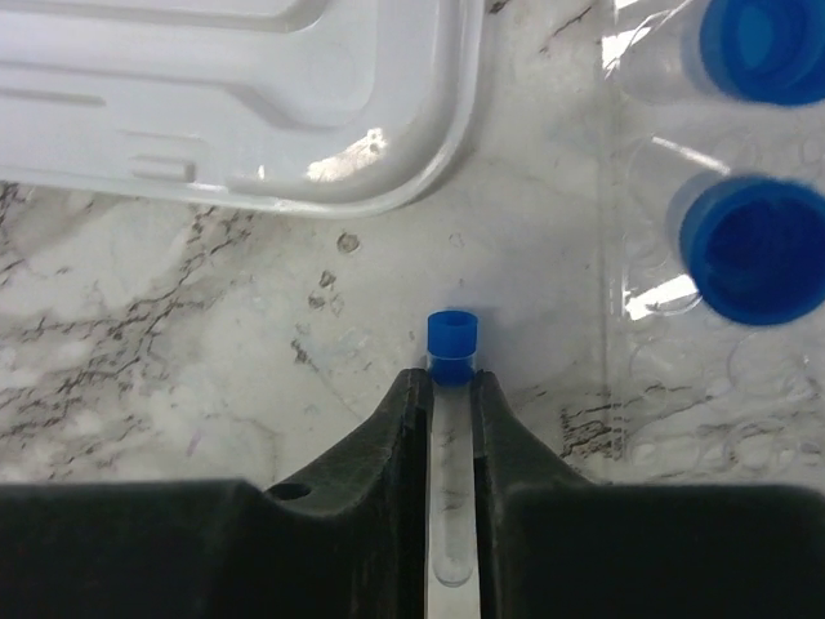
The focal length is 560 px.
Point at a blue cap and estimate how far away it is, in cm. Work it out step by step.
Pixel: (765, 245)
Opposite edges: (746, 324), (778, 181)
Apparent span = √((778 - 746)² + (324 - 181)²) = 147 px
Real span ≈ 3.3 cm
Depth = focal length · real span / apparent span = 560 · 3.3 / 147 = 12.6 cm
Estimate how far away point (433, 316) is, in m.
0.145
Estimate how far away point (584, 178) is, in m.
0.132
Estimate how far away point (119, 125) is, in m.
0.128
